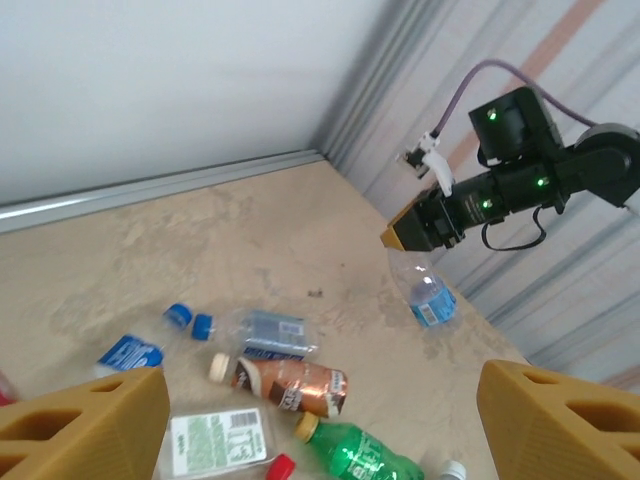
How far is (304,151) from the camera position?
3.159 ft

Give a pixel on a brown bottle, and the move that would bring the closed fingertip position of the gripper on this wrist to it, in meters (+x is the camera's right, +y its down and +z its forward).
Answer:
[292, 382], offset (-0.028, 0.135, 0.360)

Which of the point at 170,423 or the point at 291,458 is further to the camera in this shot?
the point at 291,458

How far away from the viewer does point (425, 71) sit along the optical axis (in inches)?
31.83

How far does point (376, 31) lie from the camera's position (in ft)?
2.761

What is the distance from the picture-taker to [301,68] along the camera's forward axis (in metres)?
0.781

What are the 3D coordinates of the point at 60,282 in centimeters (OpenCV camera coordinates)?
(-30.8, 5.4, 46.5)

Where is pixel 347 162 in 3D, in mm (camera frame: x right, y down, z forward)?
(80, -190, 992)

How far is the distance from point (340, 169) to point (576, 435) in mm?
974

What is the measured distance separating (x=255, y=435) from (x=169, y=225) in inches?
13.31

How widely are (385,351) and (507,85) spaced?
538 mm

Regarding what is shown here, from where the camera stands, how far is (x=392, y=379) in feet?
1.941

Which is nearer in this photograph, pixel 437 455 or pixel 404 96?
pixel 437 455

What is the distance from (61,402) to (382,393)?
1.808 ft

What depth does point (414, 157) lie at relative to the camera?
0.449 metres

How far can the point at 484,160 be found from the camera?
45.9 centimetres

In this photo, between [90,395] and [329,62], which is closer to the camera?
[90,395]

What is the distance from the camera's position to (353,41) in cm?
82.9
